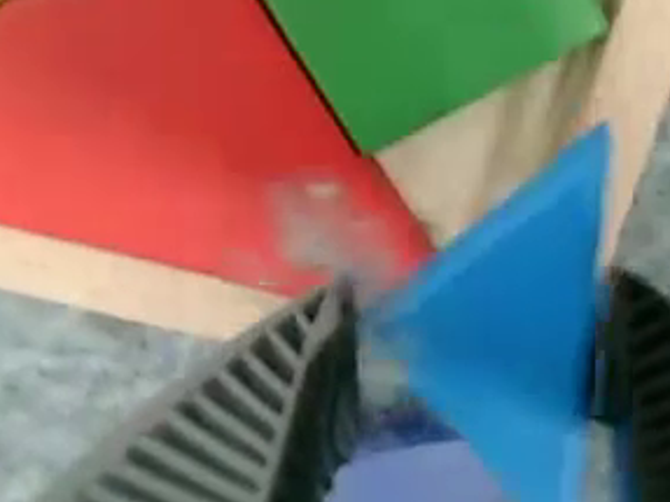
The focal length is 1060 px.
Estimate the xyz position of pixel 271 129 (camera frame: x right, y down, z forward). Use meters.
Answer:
(-0.008, -0.015, 0.129)

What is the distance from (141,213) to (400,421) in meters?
0.043

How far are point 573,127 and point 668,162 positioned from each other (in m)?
0.015

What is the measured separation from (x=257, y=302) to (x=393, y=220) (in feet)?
0.072

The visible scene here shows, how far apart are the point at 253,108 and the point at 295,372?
3.5 centimetres

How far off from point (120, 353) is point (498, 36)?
0.245ft

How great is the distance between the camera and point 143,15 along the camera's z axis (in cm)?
12.2

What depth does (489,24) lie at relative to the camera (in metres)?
0.117

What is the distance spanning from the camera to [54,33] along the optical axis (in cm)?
12.4

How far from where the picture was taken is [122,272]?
0.465 feet

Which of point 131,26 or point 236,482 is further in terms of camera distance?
point 131,26

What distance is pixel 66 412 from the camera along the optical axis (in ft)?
0.547

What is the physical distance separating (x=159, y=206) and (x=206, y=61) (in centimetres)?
2.1

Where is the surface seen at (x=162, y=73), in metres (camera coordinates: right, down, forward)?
(-0.020, -0.021, 0.126)

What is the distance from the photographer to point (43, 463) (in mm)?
173

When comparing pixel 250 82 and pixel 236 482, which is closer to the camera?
pixel 236 482

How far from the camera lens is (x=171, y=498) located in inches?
3.63

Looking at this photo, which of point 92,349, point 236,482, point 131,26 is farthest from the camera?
point 92,349

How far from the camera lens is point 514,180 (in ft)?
0.438

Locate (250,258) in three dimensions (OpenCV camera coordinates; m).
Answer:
(-0.011, 0.001, 0.139)

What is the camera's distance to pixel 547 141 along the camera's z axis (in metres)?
0.130

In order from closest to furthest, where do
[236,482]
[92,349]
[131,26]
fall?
[236,482]
[131,26]
[92,349]
